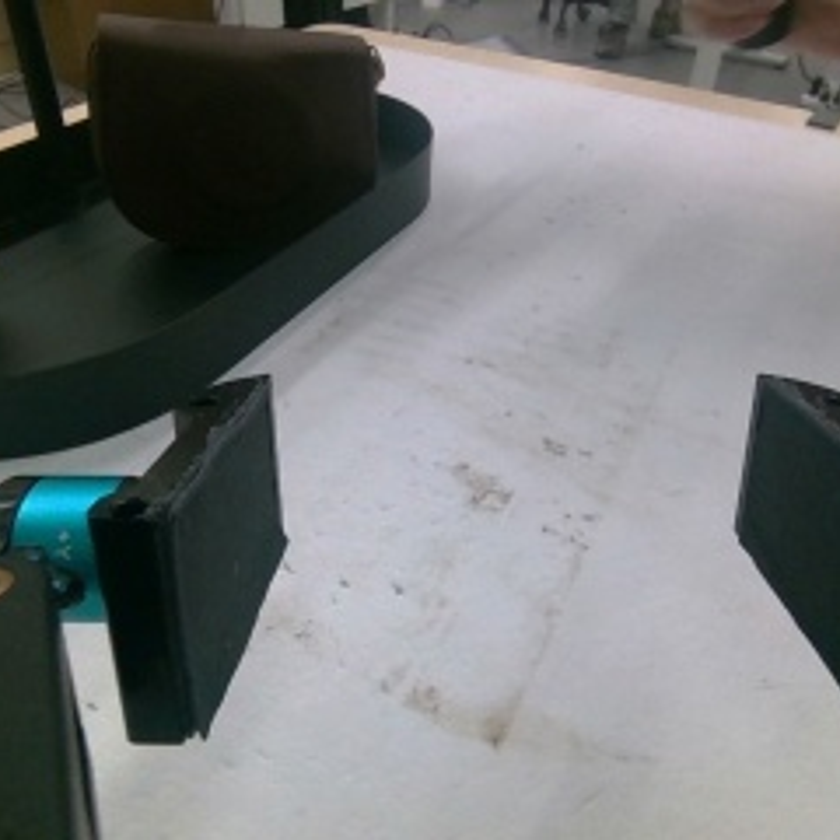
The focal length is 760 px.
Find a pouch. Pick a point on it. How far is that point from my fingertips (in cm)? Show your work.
Where the fingertips would meet: at (509, 470), depth ≈ 11.4 cm
Pouch: at (229, 106), depth ≈ 28.2 cm
Forward = object depth - fingertip depth = 28.2 - 11.4 = 16.8 cm
Right of the fingertips ≈ -9.0 cm
Down from the fingertips ≈ -12.4 cm
Distance = √(forward² + right² + down²) = √(16.8² + (-9.0)² + (-12.4)²) = 22.7 cm
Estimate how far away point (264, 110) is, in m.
0.287
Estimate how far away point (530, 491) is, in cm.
22.6
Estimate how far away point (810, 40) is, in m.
0.319
